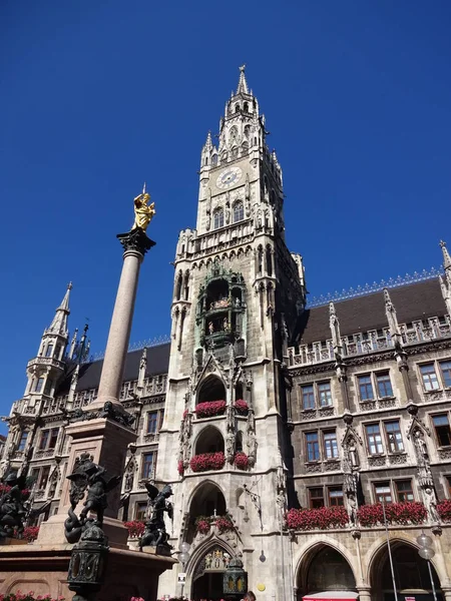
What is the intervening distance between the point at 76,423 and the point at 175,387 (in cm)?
1760

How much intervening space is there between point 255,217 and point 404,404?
18.1 m

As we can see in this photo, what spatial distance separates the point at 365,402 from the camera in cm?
2681

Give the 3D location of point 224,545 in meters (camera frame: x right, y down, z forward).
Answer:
(-0.03, 13.25, 24.03)

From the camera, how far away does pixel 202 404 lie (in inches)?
1124

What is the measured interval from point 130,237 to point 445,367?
1950 cm

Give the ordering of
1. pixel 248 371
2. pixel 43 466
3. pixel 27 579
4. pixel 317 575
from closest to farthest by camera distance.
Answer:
1. pixel 27 579
2. pixel 317 575
3. pixel 248 371
4. pixel 43 466

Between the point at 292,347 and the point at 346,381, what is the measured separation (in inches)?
190

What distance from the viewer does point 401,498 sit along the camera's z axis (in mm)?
23672

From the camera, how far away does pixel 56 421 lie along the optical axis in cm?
3706

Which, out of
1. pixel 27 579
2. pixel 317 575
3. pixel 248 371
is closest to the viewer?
pixel 27 579

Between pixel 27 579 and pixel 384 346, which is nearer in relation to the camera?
pixel 27 579

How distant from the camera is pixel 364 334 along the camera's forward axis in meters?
30.6

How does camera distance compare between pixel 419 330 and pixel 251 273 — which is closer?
pixel 419 330

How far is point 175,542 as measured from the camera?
24906mm

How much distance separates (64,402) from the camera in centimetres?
3831

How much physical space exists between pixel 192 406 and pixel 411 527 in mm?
13977

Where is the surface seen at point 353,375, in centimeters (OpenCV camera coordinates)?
(808, 472, 2809)

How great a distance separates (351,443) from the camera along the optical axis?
25.9 m

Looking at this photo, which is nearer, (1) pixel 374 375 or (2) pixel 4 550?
(2) pixel 4 550

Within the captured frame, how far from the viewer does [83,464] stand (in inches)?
445

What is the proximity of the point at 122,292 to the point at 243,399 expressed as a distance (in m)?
13.9

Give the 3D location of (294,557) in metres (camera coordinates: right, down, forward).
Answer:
(3.57, 13.38, 23.12)
